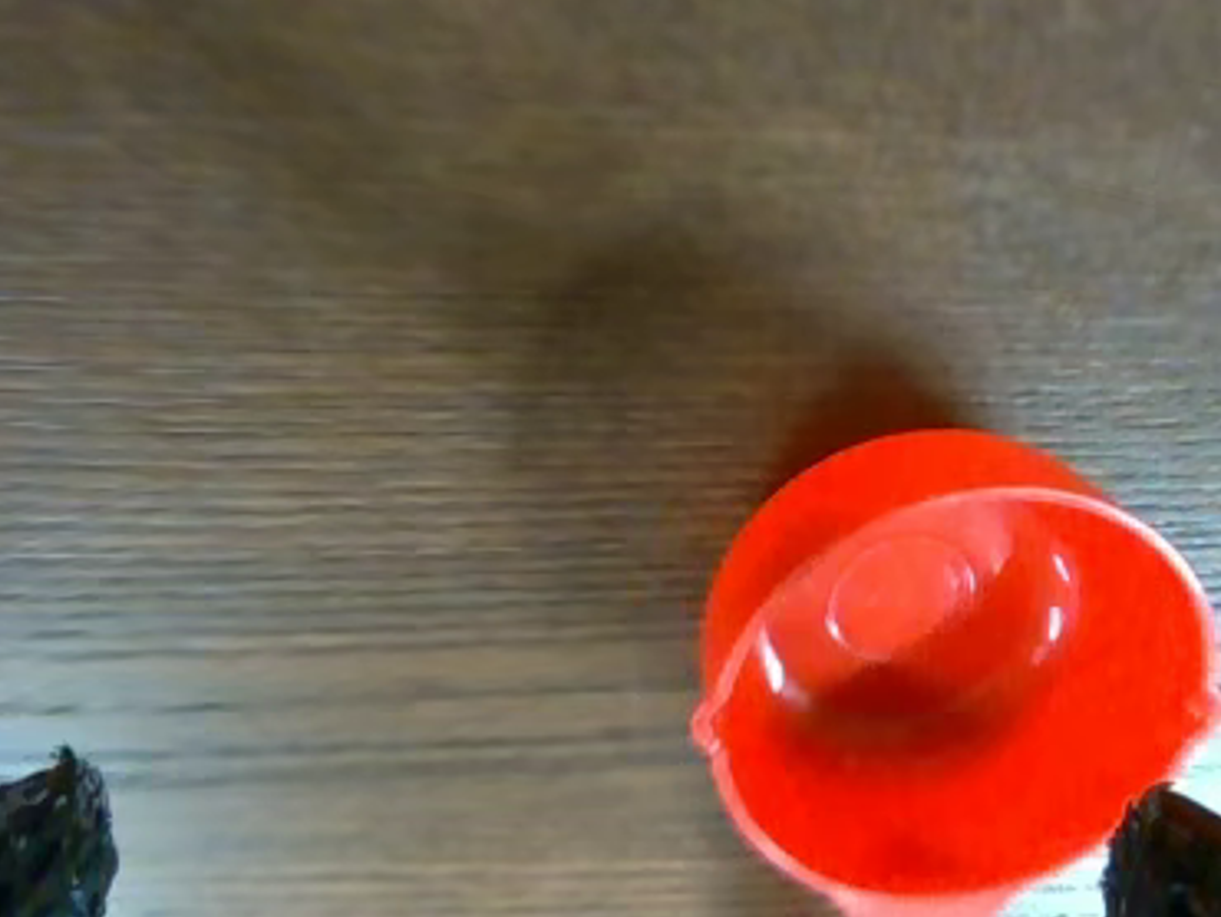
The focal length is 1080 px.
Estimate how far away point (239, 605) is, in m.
0.14
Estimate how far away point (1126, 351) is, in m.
0.15
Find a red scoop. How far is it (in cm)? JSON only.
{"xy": [961, 625], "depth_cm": 14.7}
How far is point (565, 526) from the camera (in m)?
0.14
